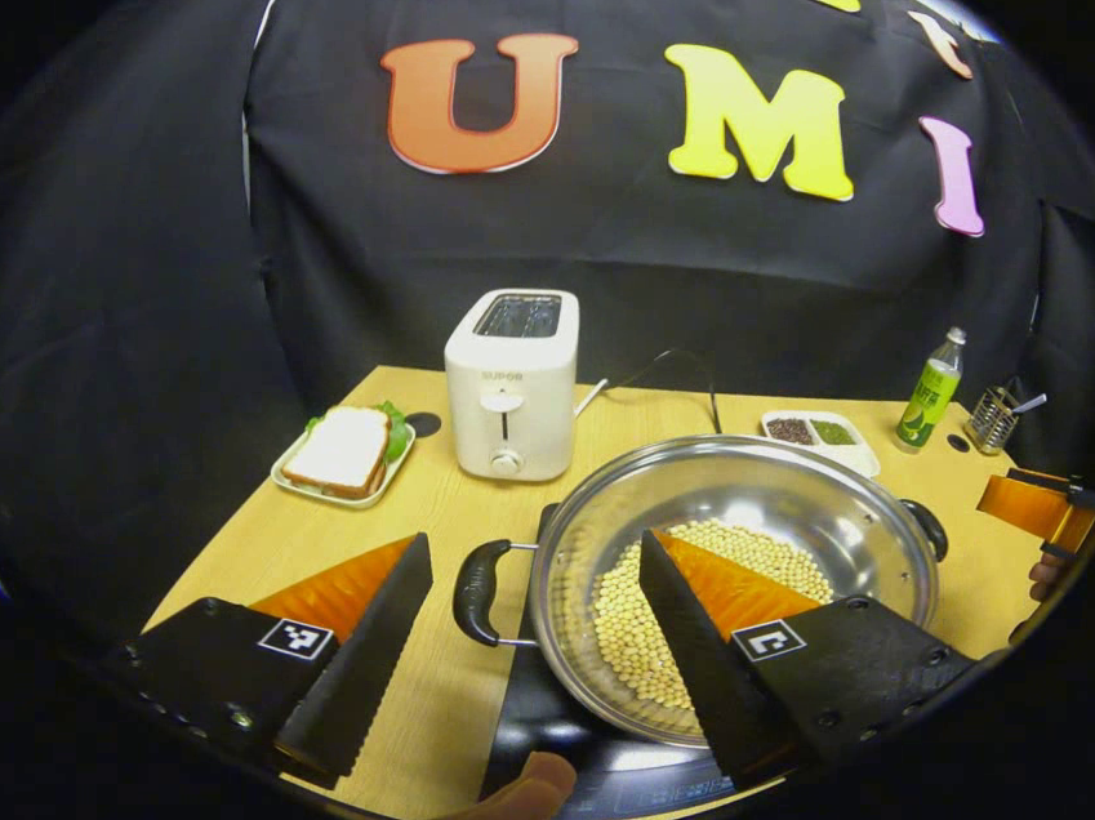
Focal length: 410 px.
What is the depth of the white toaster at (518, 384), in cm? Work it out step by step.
True size ≈ 11.2 cm
Opposite edges: (446, 381), (573, 387)
Size in pixels = √((573 - 446)² + (387 - 381)²) = 127 px
Distance = focal length · true size / size in pixels = 410 · 11.2 / 127 = 36.2 cm
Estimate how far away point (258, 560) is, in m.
0.261
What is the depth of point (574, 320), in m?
0.419
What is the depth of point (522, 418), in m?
0.364
